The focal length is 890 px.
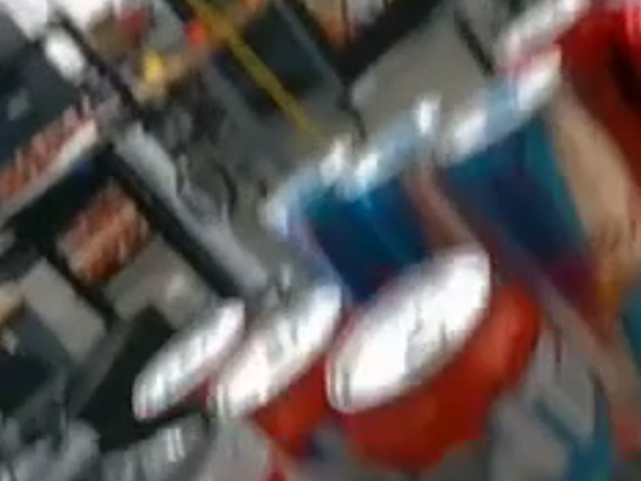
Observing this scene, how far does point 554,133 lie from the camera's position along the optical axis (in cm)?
28.7

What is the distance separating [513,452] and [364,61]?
18.832ft

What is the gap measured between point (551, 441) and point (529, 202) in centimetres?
10.0

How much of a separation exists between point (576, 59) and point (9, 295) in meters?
2.566

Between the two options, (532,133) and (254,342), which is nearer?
(532,133)

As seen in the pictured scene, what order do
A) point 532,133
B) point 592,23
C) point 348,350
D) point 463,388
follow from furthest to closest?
point 592,23 → point 532,133 → point 348,350 → point 463,388

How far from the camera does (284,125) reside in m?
4.761

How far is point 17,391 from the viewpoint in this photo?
3.023m

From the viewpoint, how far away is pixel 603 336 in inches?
12.30

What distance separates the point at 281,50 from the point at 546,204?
4.559 metres

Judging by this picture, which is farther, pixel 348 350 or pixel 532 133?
pixel 532 133

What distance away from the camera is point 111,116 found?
3.519 m

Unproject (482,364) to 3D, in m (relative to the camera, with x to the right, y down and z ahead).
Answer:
(0.040, 0.030, 0.216)

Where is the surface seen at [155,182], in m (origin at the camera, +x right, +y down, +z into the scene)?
(-0.599, -0.208, 3.533)

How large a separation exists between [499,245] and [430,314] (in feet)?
0.287

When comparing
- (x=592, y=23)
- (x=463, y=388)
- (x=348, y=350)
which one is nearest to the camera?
(x=463, y=388)

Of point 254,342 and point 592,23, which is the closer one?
point 254,342

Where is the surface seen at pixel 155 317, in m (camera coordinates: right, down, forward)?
(-0.477, 0.235, 2.761)

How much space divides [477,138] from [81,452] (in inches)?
6.14

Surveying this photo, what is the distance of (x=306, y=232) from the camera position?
38.7 centimetres

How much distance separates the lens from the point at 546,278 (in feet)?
1.015

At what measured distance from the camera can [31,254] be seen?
344.0 cm

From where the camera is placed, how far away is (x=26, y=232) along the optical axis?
131.72 inches
